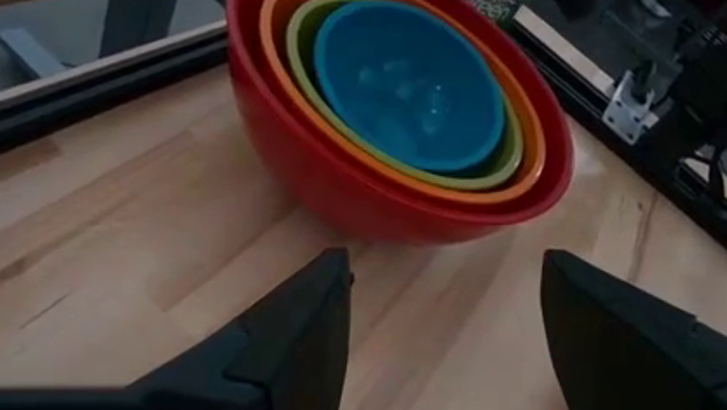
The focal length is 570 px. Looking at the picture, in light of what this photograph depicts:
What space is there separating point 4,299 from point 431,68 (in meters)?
0.325

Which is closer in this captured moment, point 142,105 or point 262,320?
point 262,320

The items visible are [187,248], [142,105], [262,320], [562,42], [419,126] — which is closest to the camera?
[262,320]

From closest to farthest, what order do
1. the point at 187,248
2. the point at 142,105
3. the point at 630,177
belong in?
1. the point at 187,248
2. the point at 142,105
3. the point at 630,177

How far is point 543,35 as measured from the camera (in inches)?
30.93

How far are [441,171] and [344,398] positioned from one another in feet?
0.509

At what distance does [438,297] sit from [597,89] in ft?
1.506

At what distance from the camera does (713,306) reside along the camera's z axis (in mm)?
560

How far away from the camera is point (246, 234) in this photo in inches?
14.62

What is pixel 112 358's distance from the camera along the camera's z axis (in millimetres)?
294

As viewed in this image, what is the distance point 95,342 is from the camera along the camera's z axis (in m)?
0.295

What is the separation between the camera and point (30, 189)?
32.8 centimetres

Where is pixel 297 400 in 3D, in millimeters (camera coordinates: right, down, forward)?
(-8, 23, 68)

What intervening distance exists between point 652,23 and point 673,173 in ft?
9.844

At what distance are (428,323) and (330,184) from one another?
0.454ft

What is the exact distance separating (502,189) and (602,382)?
0.300 metres

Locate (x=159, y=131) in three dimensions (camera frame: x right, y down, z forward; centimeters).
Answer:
(-13.7, -5.0, 39.0)

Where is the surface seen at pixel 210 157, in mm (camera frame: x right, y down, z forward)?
(-104, -33, 395)

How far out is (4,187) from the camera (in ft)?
1.059

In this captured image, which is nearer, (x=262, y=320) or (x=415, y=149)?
(x=262, y=320)

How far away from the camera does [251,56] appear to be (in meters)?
0.325

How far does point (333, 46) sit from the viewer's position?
406 mm
